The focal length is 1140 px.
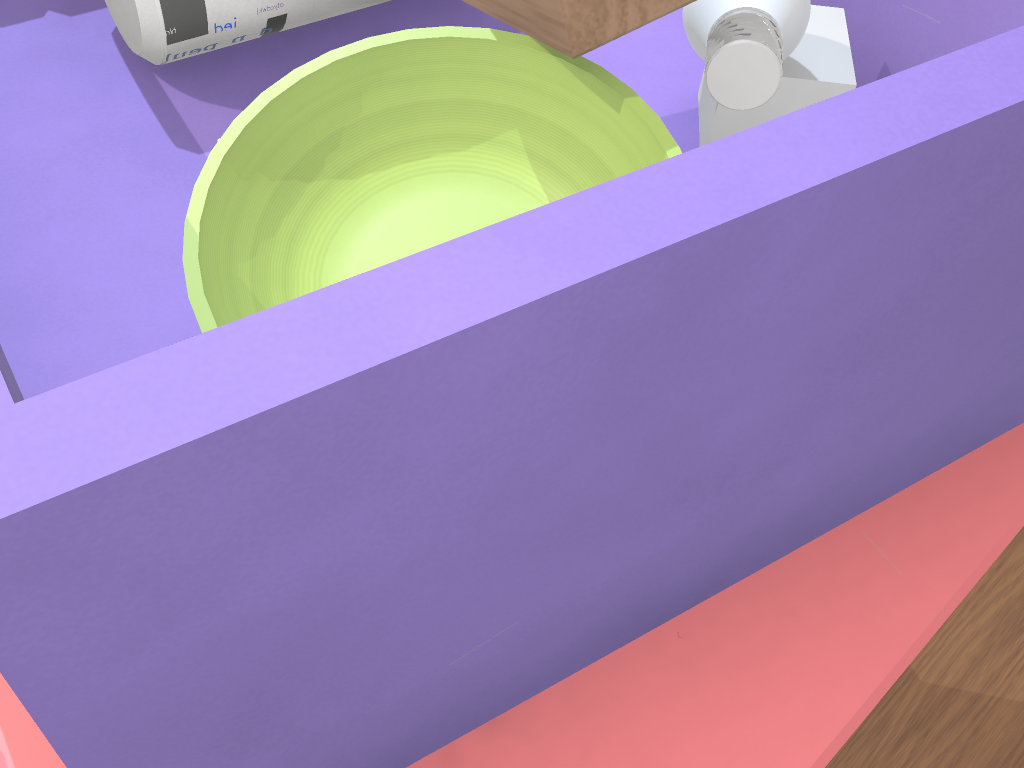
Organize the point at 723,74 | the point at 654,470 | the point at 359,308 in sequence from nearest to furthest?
the point at 359,308, the point at 654,470, the point at 723,74

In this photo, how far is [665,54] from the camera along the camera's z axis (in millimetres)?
336

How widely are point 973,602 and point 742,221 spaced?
121.5cm

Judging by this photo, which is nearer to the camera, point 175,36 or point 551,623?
point 551,623

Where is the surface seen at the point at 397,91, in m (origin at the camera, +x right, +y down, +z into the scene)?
(-0.025, -0.064, 0.249)

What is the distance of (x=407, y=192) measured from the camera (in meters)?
0.251

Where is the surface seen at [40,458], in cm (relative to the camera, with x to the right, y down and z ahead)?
(-4.2, 0.7, 10.1)

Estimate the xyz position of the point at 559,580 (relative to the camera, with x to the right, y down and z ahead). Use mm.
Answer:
(7, 31, 179)

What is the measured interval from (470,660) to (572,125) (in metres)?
0.119

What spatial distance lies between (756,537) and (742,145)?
0.342ft

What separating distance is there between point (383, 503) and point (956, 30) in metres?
0.229

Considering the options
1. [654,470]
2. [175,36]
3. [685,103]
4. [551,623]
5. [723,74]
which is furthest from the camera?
[685,103]

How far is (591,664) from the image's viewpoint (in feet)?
0.732

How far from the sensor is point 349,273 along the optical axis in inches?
9.53

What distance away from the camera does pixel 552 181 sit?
24.9 cm

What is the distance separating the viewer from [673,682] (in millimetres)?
222

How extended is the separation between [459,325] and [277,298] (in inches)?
5.01

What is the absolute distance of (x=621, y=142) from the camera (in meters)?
0.239

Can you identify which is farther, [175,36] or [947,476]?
[175,36]

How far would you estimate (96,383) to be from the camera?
0.107m

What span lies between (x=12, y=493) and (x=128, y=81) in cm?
23.9

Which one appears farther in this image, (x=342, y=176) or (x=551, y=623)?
(x=342, y=176)

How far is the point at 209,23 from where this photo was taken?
0.968 feet
